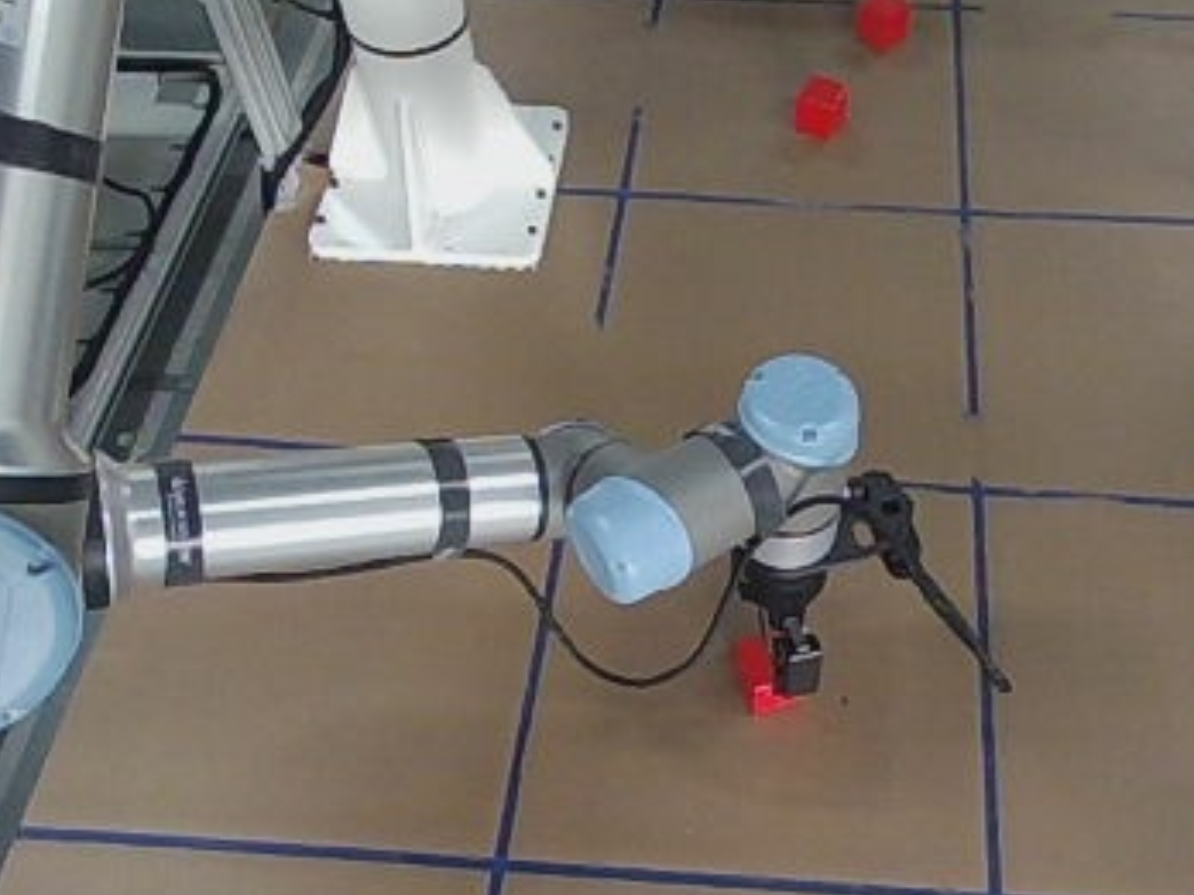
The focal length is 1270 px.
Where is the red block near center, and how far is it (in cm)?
(821, 104), 151.8 cm
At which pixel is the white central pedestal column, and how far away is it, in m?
(430, 162), 1.376 m
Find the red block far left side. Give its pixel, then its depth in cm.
(883, 15), 162.1 cm
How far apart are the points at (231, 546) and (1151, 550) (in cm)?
82.1
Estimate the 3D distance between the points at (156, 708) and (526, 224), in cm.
65.2
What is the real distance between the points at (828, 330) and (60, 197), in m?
0.883
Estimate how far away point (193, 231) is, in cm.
254.0
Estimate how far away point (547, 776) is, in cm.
106.5
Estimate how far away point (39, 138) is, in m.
0.558
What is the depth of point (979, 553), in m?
1.196
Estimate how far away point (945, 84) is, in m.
1.606
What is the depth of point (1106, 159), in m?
1.520
